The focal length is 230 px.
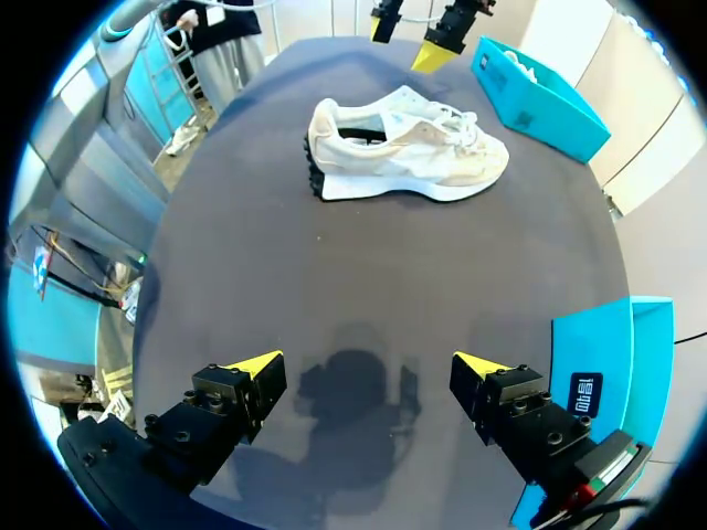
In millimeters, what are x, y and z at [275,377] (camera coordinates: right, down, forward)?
(-44, 50, 97)

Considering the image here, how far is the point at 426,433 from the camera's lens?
21.2cm

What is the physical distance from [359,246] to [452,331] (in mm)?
147

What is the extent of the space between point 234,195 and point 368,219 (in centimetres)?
20.7

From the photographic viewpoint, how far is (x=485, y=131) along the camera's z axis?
0.359m

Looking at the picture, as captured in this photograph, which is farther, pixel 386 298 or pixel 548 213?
pixel 548 213

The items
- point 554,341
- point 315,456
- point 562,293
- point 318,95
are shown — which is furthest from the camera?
point 318,95

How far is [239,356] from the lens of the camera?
231 mm

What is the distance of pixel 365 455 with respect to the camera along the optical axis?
0.202 meters

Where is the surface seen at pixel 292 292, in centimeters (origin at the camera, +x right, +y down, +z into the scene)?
(-8.8, 2.3, 25.7)

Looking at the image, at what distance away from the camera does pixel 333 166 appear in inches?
9.79

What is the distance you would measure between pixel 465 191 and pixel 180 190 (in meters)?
0.473

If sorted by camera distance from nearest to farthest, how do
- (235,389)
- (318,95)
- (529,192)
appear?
(235,389) < (529,192) < (318,95)

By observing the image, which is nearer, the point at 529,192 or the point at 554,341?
the point at 554,341

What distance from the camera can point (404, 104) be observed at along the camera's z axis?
228 millimetres

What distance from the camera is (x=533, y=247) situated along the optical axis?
0.285 metres

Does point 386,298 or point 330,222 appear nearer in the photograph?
point 386,298

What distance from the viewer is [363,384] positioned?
0.229 m

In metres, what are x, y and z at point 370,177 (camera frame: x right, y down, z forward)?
(0.002, -0.115, 0.266)

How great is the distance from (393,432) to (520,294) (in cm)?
23.5

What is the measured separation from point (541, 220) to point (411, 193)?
230mm

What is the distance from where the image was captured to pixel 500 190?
313mm

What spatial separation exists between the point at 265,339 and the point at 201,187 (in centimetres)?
28.4
